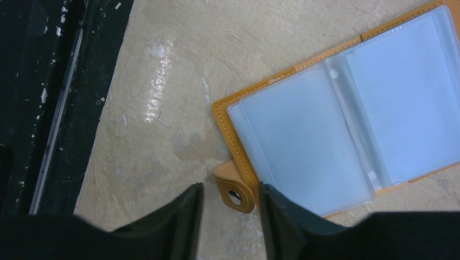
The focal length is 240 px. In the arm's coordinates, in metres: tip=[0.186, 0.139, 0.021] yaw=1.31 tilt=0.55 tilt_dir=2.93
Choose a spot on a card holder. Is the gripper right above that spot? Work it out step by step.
Card holder: pixel (349, 129)
Going straight down, the gripper lands at: (230, 190)
Offset right in the image ≈ 0.075 m
Offset up in the image ≈ 0.038 m
Image right, in the arm's axes = (cos(yaw), sin(yaw)) = (cos(1.31), sin(1.31)) = (0.258, 0.966)
Image up, in the arm's axes = (-sin(yaw), cos(yaw)) = (-0.966, 0.258)
Move = offset right · image right + offset up · image up = 0.075 · (0.258, 0.966) + 0.038 · (-0.966, 0.258) = (-0.017, 0.082) m
New position = tip + move = (0.186, 0.139) + (-0.017, 0.082) = (0.169, 0.221) m
Distance to move = √((-0.017)² + 0.082²) = 0.084 m
Lined up (within 0.02 m)? 0.084 ≥ 0.02, so no
